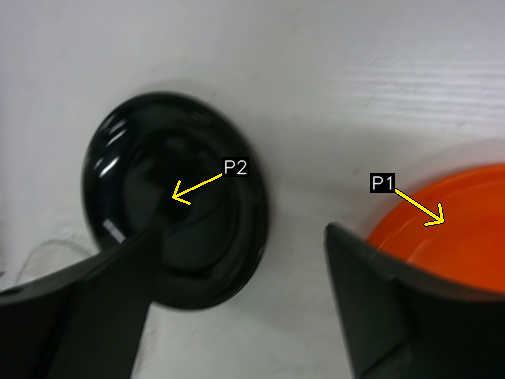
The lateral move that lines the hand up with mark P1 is 10.1 centimeters to the right.
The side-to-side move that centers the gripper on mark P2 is 5.0 centimeters to the left.
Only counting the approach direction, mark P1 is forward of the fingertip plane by 0.8 centimeters.
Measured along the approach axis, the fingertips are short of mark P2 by 5.5 centimeters.
